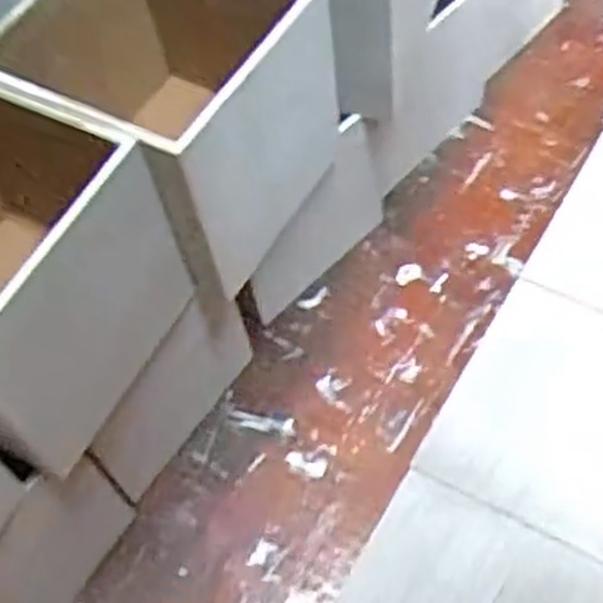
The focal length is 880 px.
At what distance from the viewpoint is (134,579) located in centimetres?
47.7

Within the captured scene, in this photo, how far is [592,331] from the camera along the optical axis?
0.402 metres

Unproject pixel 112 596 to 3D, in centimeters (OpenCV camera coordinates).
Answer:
(-10.1, 15.8, 47.3)

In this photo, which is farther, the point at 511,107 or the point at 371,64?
the point at 511,107

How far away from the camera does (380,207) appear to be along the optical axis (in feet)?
1.910

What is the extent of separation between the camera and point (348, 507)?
0.483 meters

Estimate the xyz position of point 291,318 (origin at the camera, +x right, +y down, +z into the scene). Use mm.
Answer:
(-6, 11, 553)

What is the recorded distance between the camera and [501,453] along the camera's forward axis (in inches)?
14.74

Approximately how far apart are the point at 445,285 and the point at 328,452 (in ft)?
0.435

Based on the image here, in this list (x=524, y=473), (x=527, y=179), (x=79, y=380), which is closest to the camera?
(x=524, y=473)

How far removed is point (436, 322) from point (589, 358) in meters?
0.155

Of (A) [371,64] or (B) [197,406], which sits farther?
(B) [197,406]

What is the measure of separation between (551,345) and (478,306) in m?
0.147

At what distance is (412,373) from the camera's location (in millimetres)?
524

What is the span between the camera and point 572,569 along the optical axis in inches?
13.60

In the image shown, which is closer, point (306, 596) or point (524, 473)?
point (524, 473)

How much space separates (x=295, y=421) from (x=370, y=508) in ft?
0.228

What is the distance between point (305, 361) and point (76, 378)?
157 millimetres

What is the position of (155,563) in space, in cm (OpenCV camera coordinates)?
(-7.9, 14.3, 48.1)

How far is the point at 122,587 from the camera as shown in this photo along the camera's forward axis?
47.5 centimetres

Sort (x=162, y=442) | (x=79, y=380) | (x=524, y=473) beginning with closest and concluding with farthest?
(x=524, y=473) < (x=79, y=380) < (x=162, y=442)

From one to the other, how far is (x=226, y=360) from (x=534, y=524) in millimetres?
228

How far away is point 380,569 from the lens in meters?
0.357
